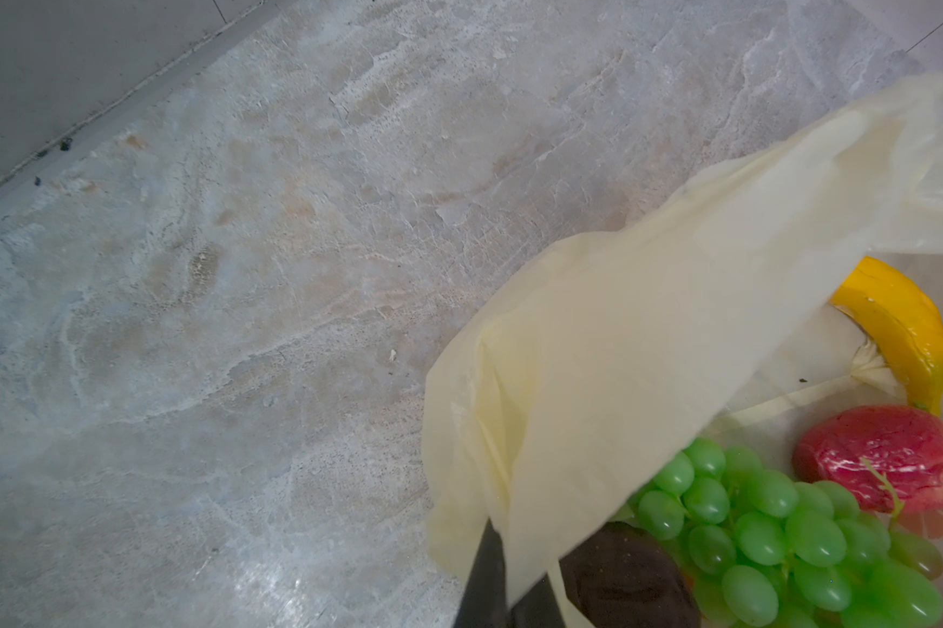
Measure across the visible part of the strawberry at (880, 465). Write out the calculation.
Physical size ≈ 4.9 cm
Opposite edges: (880, 405), (880, 510)
Apparent size = 510 - 405 = 105 px
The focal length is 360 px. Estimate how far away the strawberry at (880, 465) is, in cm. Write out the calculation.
Distance = focal length * physical size / apparent size = 360 * 4.9 / 105 = 16.8 cm
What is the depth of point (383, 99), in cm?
20.3
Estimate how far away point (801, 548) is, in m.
0.13
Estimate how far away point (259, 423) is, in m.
0.16
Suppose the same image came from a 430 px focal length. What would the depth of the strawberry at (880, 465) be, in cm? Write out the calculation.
Distance = focal length * physical size / apparent size = 430 * 4.9 / 105 = 20.1 cm
